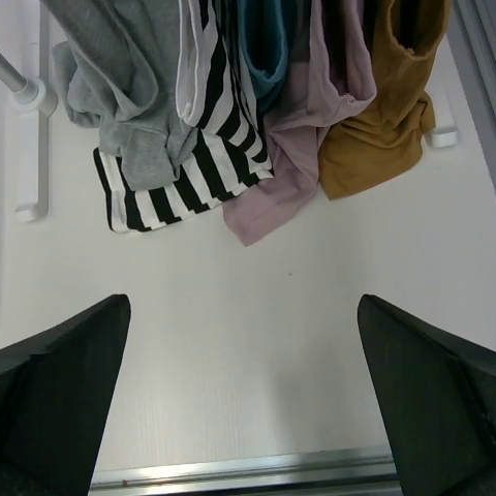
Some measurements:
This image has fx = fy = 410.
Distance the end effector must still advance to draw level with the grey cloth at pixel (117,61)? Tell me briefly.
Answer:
About 313 mm, forward only.
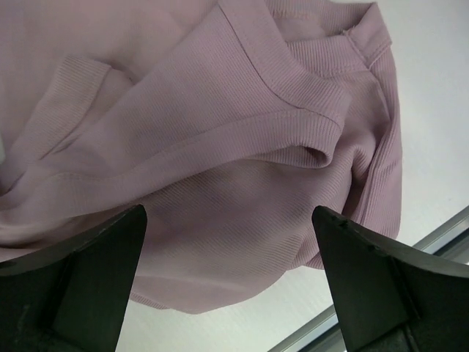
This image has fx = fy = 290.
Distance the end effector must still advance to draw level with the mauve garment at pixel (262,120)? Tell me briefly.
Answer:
About 51 mm, forward only.
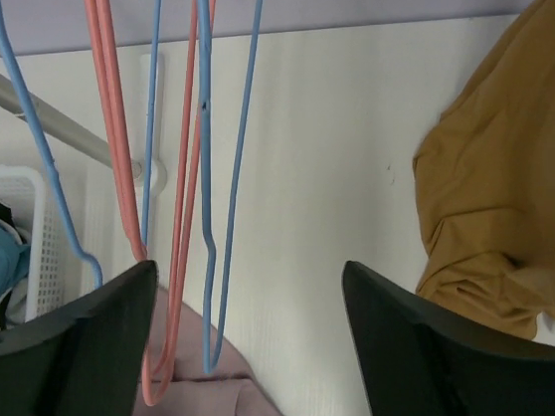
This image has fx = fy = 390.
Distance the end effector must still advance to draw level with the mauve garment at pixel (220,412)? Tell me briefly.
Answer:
About 40 mm, forward only.
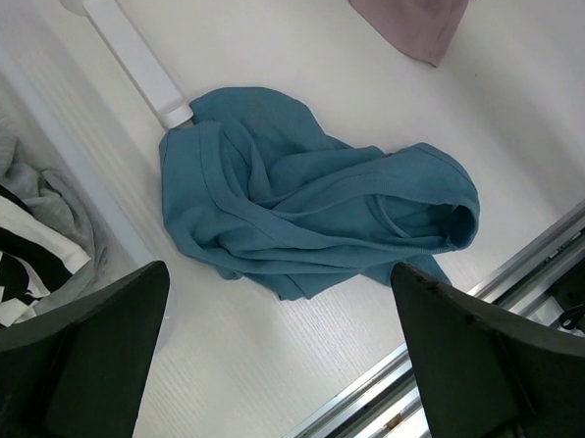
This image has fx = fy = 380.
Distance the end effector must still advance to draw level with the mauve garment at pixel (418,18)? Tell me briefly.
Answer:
About 372 mm, forward only.
